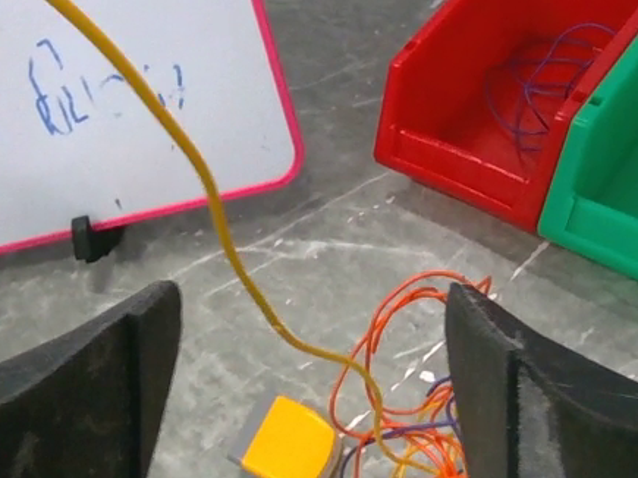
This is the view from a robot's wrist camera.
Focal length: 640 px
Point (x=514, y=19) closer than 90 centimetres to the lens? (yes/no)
Yes.
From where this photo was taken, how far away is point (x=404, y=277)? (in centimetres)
39.8 centimetres.
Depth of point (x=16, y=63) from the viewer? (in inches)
17.2 inches.
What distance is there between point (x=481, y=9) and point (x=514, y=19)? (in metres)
0.042 metres.
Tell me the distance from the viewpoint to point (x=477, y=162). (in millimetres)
371 millimetres.
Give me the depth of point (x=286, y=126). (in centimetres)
41.0 centimetres.
